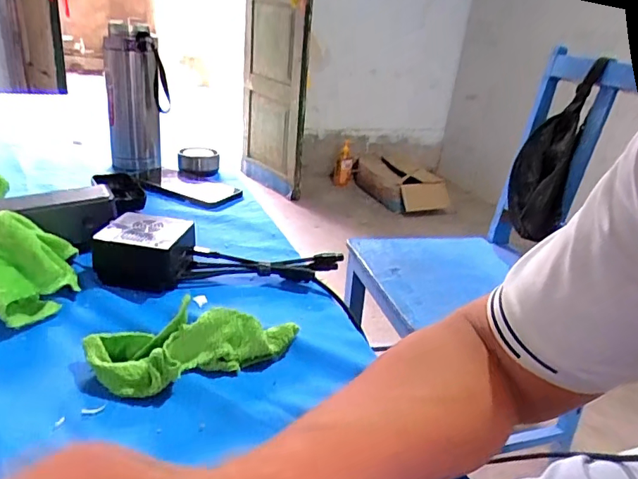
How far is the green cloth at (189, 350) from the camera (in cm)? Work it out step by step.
Endpoints: (98, 382), (297, 325)
Actual span: about 16.1 cm
Apparent span = sqrt((297 - 98)^2 + (382 - 325)^2) = 207 px
Focal length: about 490 px
Distance = focal length * actual span / apparent span = 490 * 16.1 / 207 = 38.1 cm
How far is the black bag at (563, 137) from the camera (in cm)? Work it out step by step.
Endpoints: (596, 59), (539, 241)
Actual span: about 39.0 cm
Apparent span = sqrt((596 - 539)^2 + (241 - 59)^2) = 191 px
Distance = focal length * actual span / apparent span = 490 * 39.0 / 191 = 100.1 cm
